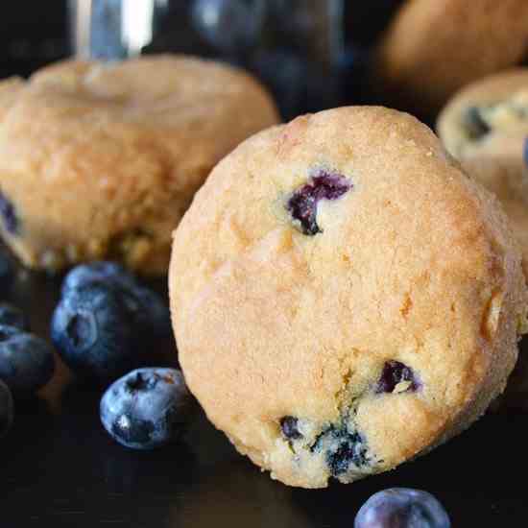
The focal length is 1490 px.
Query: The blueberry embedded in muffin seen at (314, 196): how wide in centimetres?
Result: Approximately 0.8cm
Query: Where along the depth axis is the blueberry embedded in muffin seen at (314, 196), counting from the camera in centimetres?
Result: Approximately 25.4cm
